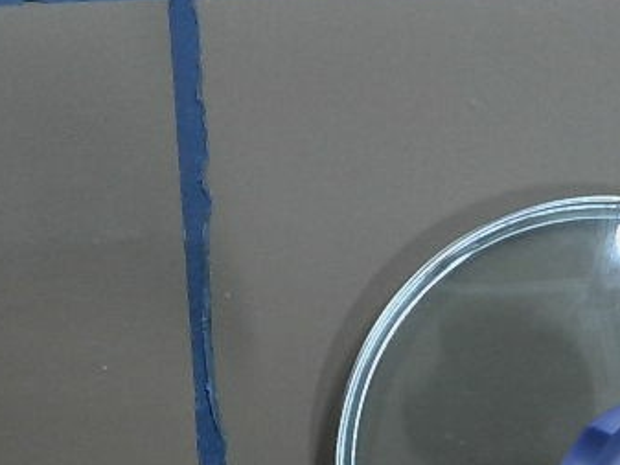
Prompt: Tell me if the spot at pixel [497, 120] is nearer to the camera than 60 cm.
Options: Yes | No
Response: Yes

Prompt: Are the camera and the spot at pixel [192, 451] separated by more than 20 cm?
Options: Yes | No
Response: Yes

Prompt: Estimate, in the real 3D scene, the distance from the spot at pixel [368, 46] to the spot at pixel [499, 39].
Options: 2 cm | 4 cm | 20 cm | 9 cm
Response: 4 cm

Prompt: Can you tell how far the spot at pixel [78, 175] is from the camera?
Options: 28 cm | 15 cm | 52 cm | 8 cm
Response: 28 cm

